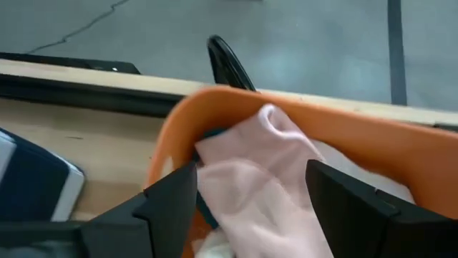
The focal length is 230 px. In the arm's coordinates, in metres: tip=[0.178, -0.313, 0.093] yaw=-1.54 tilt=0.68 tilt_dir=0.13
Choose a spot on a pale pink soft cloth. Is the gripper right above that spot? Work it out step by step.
Pale pink soft cloth: at (260, 172)
Where the gripper would land: (255, 177)
Offset right in the image ≈ 0.003 m
Offset up in the image ≈ 0.003 m
Image right, in the arm's axes = (cos(yaw), sin(yaw)) = (cos(-1.54), sin(-1.54)) = (0.031, -1.000)
Image up, in the arm's axes = (-sin(yaw), cos(yaw)) = (1.000, 0.031)
Move = offset right × image right + offset up × image up = 0.003 × (0.031, -1.000) + 0.003 × (1.000, 0.031) = (0.003, -0.003) m
Target = tip + move = (0.178, -0.313) + (0.003, -0.003) = (0.181, -0.316) m
Distance to move = √(0.003² + (-0.003)²) = 0.004 m
Lined up (within 0.02 m)? 0.004 < 0.02, so yes
